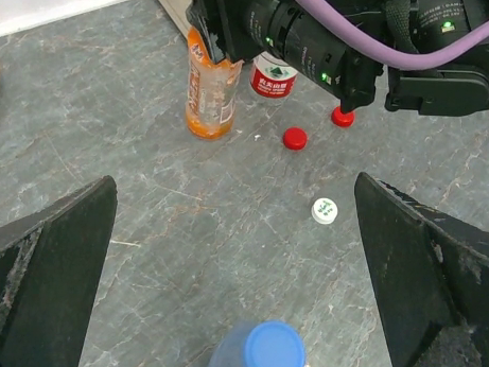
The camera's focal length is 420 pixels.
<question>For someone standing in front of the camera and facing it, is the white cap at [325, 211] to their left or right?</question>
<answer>left</answer>
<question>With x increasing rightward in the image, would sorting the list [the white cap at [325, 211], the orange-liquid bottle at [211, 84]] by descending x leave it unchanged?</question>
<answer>yes</answer>
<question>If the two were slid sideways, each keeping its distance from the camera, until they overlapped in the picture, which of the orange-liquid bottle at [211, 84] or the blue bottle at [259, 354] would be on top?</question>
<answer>the blue bottle</answer>
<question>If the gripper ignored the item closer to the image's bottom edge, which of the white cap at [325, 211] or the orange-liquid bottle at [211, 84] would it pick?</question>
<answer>the orange-liquid bottle</answer>
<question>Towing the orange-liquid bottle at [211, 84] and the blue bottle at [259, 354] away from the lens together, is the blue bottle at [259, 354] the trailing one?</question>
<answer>yes</answer>
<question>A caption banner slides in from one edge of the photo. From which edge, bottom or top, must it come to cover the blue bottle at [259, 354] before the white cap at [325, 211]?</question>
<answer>bottom</answer>
